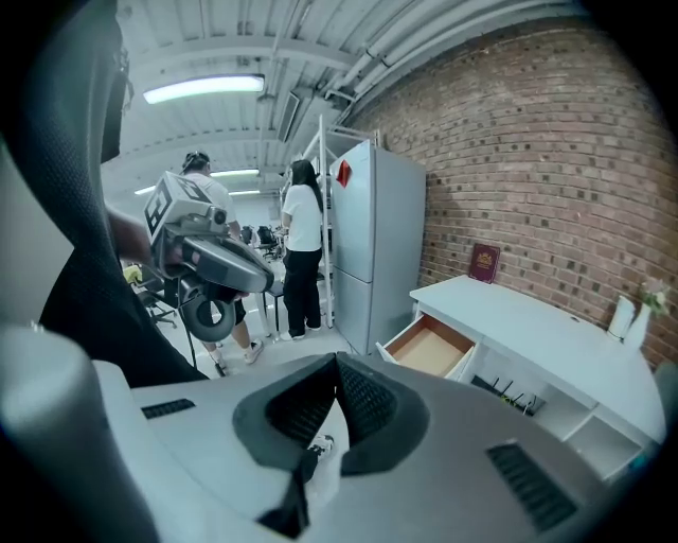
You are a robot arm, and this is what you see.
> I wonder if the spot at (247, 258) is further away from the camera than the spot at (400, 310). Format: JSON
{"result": false}
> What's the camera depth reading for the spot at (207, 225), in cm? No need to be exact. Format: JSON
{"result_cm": 17}
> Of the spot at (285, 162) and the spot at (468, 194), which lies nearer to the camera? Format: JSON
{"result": "spot at (468, 194)"}
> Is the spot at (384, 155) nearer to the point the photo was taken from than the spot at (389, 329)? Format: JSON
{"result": true}
